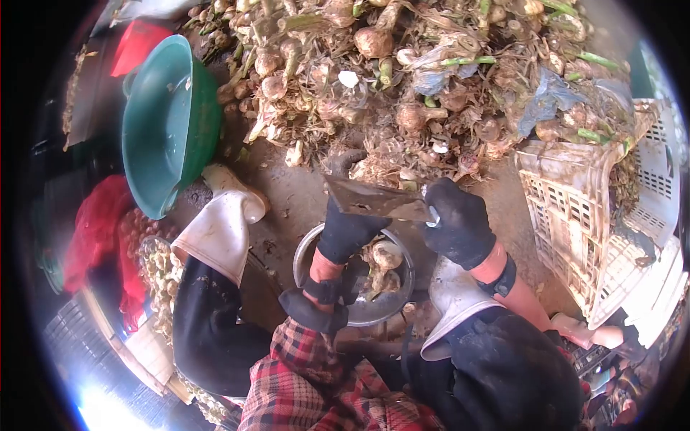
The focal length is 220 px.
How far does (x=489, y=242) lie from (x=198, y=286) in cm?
45.0

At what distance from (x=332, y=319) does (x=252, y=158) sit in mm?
451

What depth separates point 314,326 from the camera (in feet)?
0.850

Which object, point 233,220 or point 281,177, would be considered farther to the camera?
point 281,177

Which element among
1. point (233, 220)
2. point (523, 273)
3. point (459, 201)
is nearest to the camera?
point (459, 201)

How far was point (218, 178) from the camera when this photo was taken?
48.4 cm

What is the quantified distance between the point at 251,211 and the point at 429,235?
0.414 metres

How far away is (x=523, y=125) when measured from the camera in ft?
0.805

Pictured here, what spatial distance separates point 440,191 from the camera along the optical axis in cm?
23.2

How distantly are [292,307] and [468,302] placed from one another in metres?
0.241

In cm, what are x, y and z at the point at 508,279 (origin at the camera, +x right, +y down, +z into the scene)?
(18.6, 7.2, 22.7)

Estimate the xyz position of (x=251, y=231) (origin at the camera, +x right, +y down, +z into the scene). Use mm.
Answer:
(-316, 27, 591)

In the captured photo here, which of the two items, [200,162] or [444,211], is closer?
[444,211]

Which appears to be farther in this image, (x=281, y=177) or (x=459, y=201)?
(x=281, y=177)

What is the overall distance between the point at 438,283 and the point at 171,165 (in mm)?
921

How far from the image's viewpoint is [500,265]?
23.5 centimetres

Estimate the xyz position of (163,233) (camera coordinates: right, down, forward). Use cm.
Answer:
(-76.8, 4.3, 60.6)

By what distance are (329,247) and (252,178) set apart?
39.4 centimetres

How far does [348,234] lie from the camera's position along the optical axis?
0.255 metres

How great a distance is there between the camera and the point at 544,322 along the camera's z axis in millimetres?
216

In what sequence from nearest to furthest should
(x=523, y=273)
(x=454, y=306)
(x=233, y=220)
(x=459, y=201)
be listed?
(x=459, y=201)
(x=454, y=306)
(x=233, y=220)
(x=523, y=273)

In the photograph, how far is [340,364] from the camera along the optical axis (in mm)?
294

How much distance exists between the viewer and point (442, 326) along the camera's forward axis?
0.900 ft
